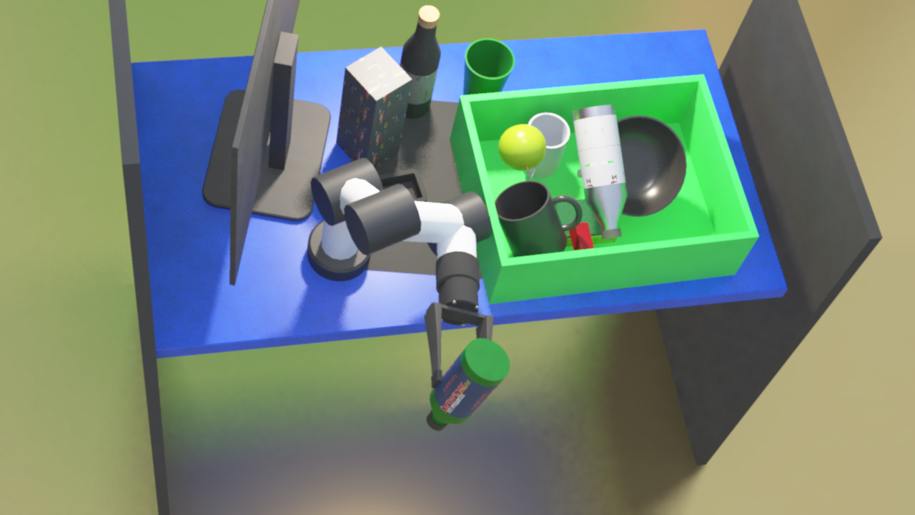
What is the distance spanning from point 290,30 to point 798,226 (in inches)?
34.77

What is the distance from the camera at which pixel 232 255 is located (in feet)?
6.58

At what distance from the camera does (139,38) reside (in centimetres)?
330.3

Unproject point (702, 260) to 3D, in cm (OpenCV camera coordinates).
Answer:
(37.2, 0.4, 224.3)

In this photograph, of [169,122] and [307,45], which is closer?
[169,122]

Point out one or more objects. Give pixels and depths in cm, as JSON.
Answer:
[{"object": "bowl", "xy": [650, 164], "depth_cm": 232.4}, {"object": "bottle", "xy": [422, 62], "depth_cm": 225.0}]

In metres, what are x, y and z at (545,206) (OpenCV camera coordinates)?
(0.130, -0.075, 2.166)

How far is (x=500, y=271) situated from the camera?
2.14 metres

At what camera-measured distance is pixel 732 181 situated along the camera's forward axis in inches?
88.86

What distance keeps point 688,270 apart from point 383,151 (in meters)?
0.51

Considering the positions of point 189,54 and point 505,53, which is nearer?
point 505,53

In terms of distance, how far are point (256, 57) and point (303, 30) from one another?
1.56 meters

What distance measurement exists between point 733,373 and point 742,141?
1.448 feet

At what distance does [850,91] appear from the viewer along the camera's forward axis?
3517 millimetres

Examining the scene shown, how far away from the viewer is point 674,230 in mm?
2336

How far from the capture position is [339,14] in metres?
3.41

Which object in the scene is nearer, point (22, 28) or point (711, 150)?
point (711, 150)

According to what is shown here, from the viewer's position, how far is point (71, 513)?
2.75 metres
